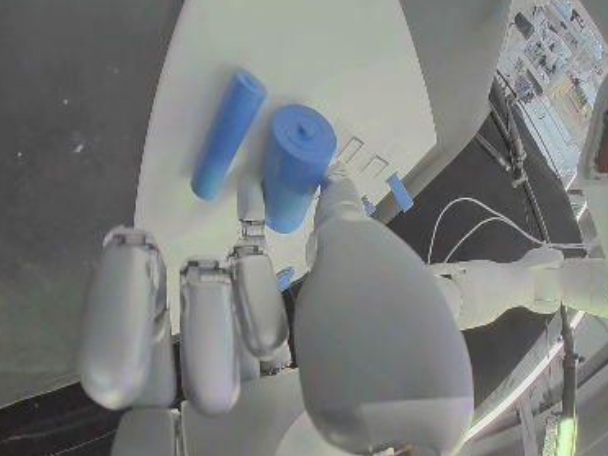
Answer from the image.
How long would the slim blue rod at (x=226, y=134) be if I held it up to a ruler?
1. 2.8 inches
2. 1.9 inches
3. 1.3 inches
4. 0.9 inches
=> 2.
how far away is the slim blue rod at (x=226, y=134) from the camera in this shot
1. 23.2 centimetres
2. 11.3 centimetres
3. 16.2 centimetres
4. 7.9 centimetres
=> 4.
